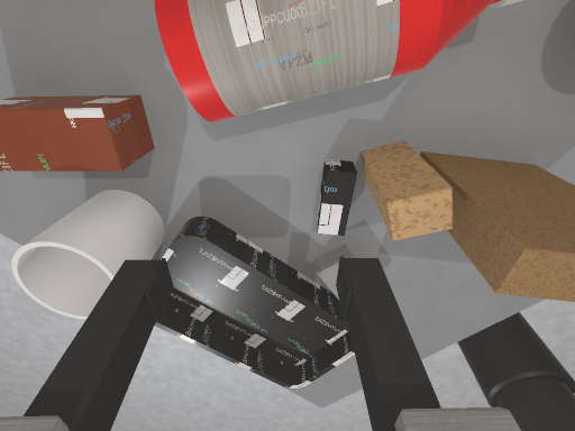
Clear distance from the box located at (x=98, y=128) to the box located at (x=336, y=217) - 0.128 metres
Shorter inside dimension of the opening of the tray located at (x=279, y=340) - 0.110 metres
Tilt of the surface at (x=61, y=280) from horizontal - 89°
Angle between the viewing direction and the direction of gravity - 31°
